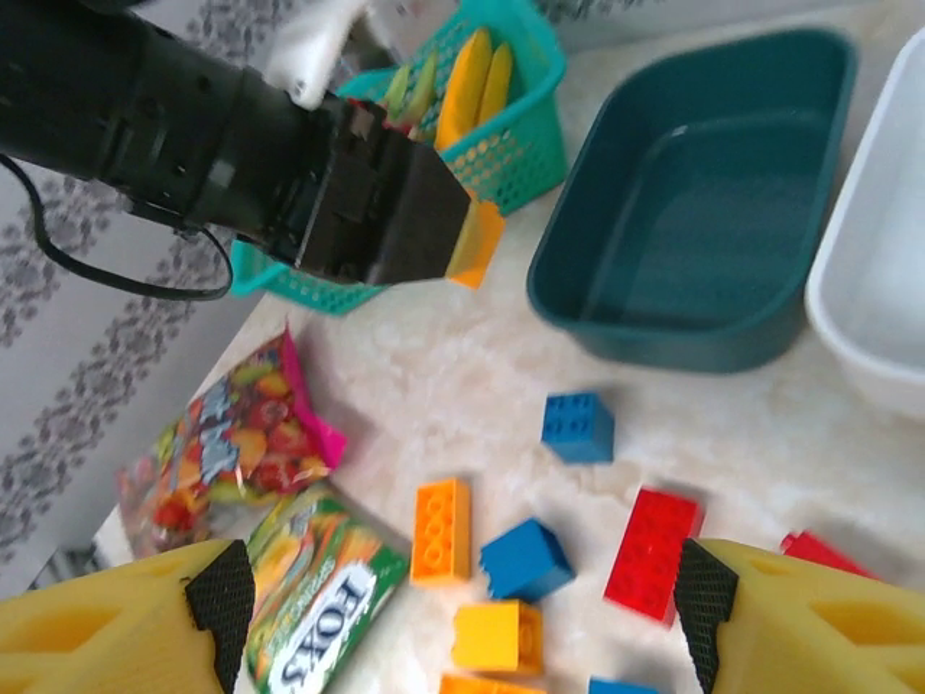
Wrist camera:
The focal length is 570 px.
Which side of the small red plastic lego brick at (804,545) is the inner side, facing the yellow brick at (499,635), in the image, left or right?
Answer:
left
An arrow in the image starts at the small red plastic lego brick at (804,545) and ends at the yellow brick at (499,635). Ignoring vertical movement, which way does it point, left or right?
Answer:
left
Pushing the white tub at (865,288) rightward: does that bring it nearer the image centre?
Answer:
no
